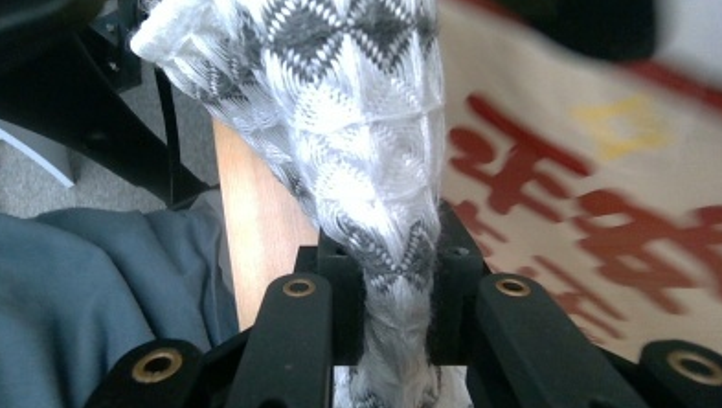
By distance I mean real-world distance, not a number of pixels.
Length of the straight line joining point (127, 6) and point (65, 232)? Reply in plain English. They're about 131 cm apart.
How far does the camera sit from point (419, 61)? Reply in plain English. 6 cm.
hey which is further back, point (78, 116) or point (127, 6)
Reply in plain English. Farther: point (127, 6)
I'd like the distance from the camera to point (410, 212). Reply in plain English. Roughly 7 cm.
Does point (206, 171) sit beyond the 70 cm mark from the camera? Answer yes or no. Yes
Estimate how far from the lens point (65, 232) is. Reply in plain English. Its depth is about 27 cm.
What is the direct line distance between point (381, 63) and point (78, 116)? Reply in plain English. Somewhere around 34 cm.
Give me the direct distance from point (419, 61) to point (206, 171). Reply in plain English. About 109 cm.
